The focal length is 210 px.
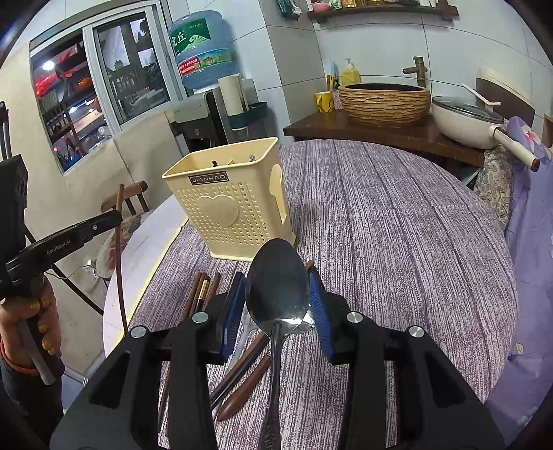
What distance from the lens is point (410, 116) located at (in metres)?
0.553

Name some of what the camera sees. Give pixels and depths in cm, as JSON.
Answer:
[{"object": "brown-handled utensil", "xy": [243, 391], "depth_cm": 16.2}, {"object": "steel spoon", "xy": [278, 287], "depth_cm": 12.0}, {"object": "purple striped tablecloth", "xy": [397, 249], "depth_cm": 25.8}, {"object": "holder", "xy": [229, 204], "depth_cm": 23.6}]

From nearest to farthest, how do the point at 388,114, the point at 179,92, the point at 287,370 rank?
the point at 287,370 → the point at 388,114 → the point at 179,92

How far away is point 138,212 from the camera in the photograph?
2.666 feet

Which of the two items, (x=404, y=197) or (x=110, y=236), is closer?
(x=404, y=197)

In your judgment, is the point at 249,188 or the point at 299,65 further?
the point at 299,65

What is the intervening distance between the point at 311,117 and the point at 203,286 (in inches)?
34.71

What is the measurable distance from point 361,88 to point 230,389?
3.508 feet

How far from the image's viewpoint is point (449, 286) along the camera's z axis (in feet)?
0.628

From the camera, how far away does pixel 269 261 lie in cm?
13.4

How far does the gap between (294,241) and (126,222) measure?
0.803 m

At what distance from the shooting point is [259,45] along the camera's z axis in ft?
2.209

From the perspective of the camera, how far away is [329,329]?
0.234ft

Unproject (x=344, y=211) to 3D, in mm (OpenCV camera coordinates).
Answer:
(111, -20, 342)

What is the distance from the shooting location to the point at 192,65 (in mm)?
659

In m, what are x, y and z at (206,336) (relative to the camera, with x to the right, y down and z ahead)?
(-0.026, 0.042, 0.068)

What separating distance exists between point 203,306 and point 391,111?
0.738 meters

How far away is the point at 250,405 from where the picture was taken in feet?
0.500
